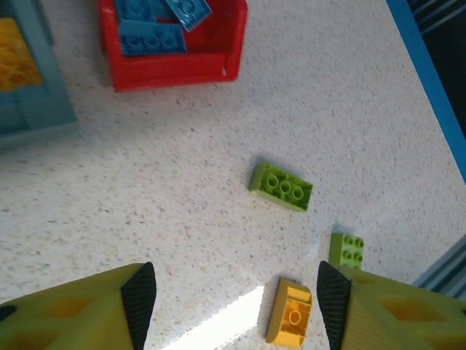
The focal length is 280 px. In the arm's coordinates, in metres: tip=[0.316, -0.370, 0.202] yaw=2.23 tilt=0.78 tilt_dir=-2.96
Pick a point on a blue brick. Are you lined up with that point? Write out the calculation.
Blue brick: at (190, 12)
Where the gripper would land if lowered straight down: (155, 249)
Error right in the image ≈ 0.014 m
Error up in the image ≈ 0.224 m
Image right, in the arm's axes = (cos(yaw), sin(yaw)) = (cos(2.23), sin(2.23)) = (-0.612, 0.790)
Image up, in the arm's axes = (-sin(yaw), cos(yaw)) = (-0.790, -0.612)
Move = error right × image right + error up × image up = 0.014 × (-0.612, 0.790) + 0.224 × (-0.790, -0.612) = (-0.186, -0.126) m
New position = tip + move = (0.316, -0.370) + (-0.186, -0.126) = (0.130, -0.496) m
Length of the move = √((-0.186)² + (-0.126)²) = 0.225 m
Lined up (within 0.02 m)? 0.225 ≥ 0.02, so no
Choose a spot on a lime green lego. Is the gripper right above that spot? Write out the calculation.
Lime green lego: at (272, 184)
Where the gripper would land if lowered straight down: (155, 249)
Error right in the image ≈ 0.114 m
Error up in the image ≈ 0.065 m
Image right, in the arm's axes = (cos(yaw), sin(yaw)) = (cos(2.23), sin(2.23)) = (-0.612, 0.790)
Image up, in the arm's axes = (-sin(yaw), cos(yaw)) = (-0.790, -0.612)
Move = error right × image right + error up × image up = 0.114 × (-0.612, 0.790) + 0.065 × (-0.790, -0.612) = (-0.121, 0.050) m
New position = tip + move = (0.316, -0.370) + (-0.121, 0.050) = (0.195, -0.320) m
Length of the move = √((-0.121)² + 0.050²) = 0.131 m
Lined up (within 0.02 m)? 0.131 ≥ 0.02, so no
